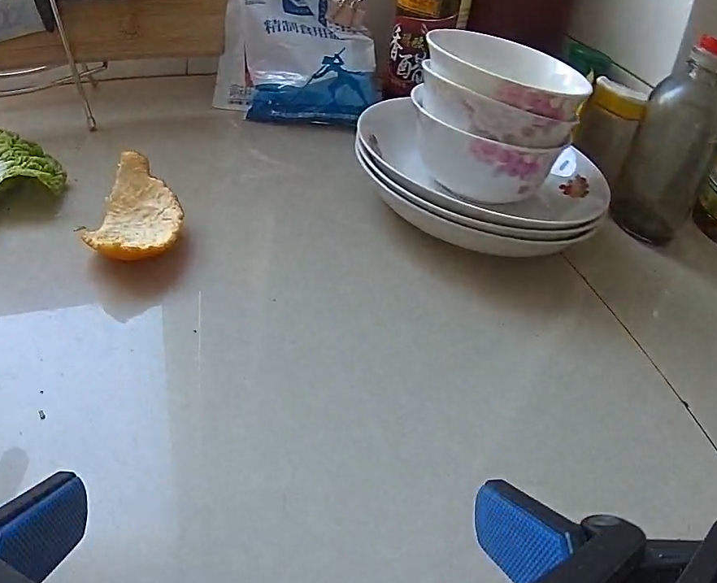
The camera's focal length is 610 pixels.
How far does the surface at (436, 258) lie from the point of view of this shot, in cm? No need to be exact.
38
How far off is the surface at (400, 534) from whoever took this picture, in cm? No need to be exact.
23
Which is closest to the camera between the surface at (175, 139) and the surface at (186, 549)?
surface at (186, 549)
